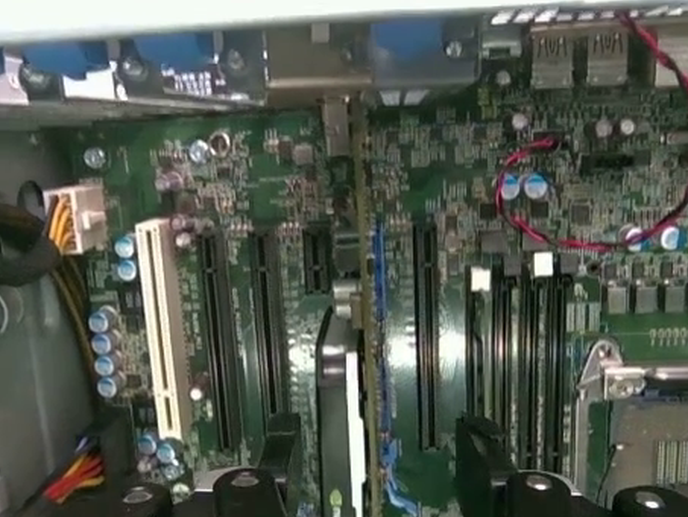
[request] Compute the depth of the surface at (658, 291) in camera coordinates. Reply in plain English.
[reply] Looks like 21.9 centimeters.
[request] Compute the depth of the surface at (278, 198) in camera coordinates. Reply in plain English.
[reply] Looks like 22.8 centimeters.
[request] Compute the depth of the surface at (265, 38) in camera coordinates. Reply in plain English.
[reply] Looks like 11.1 centimeters.
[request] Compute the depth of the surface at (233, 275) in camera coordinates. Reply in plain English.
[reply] Looks like 23.5 centimeters.
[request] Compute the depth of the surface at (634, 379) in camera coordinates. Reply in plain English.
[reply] Looks like 22.5 centimeters.
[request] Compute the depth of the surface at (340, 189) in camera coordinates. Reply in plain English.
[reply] Looks like 22.5 centimeters.
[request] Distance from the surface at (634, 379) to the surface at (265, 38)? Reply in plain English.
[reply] Approximately 19.0 centimeters.
